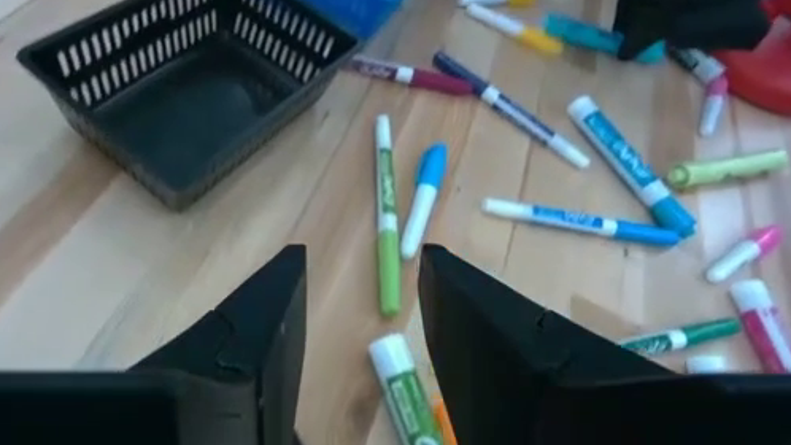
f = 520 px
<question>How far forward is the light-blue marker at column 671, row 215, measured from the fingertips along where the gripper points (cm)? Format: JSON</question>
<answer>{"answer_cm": 21.6}</answer>
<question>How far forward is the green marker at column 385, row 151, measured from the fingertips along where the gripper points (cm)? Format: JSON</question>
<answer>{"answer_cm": 21.3}</answer>
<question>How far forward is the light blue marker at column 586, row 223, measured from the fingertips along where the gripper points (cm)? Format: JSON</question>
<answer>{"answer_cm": 20.1}</answer>
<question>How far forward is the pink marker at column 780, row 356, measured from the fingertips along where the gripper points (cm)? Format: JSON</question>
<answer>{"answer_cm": 14.7}</answer>
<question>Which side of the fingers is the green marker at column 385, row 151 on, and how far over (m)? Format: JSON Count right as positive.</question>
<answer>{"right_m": 0.030}</answer>
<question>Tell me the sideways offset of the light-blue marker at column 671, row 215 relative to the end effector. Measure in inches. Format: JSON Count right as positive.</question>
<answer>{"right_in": 8.8}</answer>
